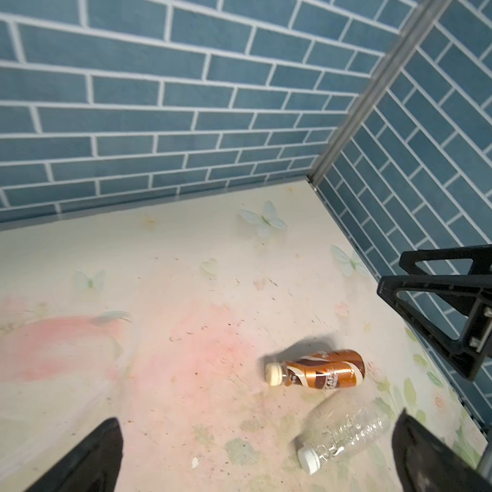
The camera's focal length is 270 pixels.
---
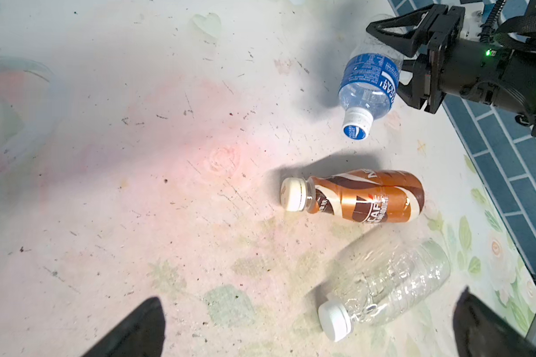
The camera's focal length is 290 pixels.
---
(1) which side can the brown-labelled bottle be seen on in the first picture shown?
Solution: Right
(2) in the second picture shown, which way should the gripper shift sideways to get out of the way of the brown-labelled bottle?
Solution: Left
